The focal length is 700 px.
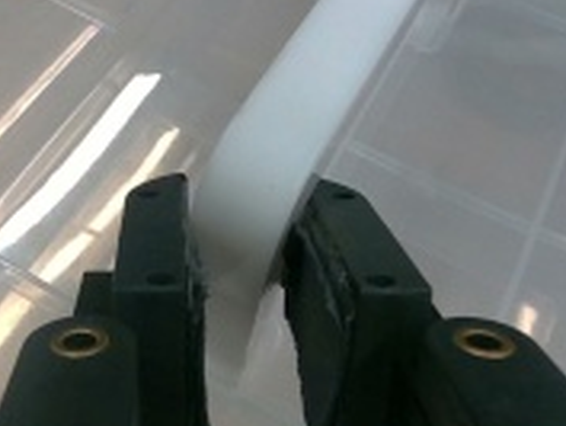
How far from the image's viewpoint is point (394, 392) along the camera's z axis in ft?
0.280

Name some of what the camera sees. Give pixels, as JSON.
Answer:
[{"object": "white handle", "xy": [343, 52]}]

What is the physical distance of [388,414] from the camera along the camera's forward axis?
3.40 inches

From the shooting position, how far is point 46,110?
362 mm

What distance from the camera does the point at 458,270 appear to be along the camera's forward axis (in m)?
0.345

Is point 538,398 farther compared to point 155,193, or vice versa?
point 155,193

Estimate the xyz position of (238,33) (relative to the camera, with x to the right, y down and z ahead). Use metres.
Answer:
(-0.027, -0.104, 0.409)

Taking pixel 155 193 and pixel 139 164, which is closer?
pixel 155 193

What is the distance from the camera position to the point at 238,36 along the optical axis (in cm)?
40.8

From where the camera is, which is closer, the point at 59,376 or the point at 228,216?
the point at 59,376

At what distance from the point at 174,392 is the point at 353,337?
0.073ft

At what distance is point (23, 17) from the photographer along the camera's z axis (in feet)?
1.302

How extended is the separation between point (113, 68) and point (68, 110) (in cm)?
3.8

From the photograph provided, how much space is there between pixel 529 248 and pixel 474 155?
0.186ft

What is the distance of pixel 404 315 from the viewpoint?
8.2 centimetres

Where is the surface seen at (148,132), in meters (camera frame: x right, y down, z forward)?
(-0.072, -0.042, 0.363)

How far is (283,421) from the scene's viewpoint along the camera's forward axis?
296mm

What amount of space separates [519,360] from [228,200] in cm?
4.6
